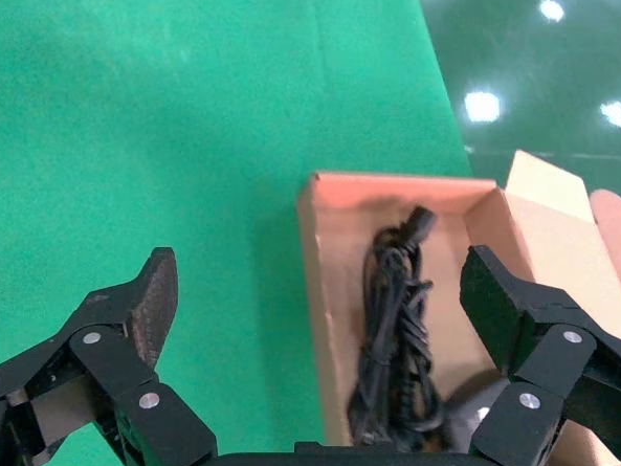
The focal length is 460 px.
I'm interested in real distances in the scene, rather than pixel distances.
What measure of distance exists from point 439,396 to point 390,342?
62 millimetres

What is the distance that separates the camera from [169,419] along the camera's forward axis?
7.8 centimetres

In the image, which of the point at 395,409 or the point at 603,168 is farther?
the point at 603,168

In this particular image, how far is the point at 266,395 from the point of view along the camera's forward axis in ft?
1.065

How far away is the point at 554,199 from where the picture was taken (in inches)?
18.79

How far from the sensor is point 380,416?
0.337m

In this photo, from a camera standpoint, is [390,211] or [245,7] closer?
[390,211]

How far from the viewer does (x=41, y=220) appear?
328 mm

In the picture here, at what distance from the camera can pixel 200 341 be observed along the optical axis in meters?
0.326

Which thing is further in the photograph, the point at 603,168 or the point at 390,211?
the point at 603,168

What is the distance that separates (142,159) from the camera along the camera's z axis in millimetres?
376

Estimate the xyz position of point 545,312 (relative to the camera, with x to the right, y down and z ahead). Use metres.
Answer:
(0.058, 0.020, 0.115)

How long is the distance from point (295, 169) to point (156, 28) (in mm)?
199

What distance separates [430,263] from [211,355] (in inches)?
8.38

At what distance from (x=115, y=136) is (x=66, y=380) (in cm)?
32.6

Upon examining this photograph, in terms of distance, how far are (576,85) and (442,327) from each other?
44.3 centimetres

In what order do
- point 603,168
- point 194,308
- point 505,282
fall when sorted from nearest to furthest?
1. point 505,282
2. point 194,308
3. point 603,168

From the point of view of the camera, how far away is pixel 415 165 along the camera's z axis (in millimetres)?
468

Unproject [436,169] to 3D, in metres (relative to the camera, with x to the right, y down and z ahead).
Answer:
(0.129, -0.066, 0.476)

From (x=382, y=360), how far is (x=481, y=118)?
33.0 cm

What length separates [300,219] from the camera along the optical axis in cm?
39.3

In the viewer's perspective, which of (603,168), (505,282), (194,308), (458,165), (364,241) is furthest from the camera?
(603,168)

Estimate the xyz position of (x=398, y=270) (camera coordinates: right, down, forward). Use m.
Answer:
(0.071, 0.031, 0.372)
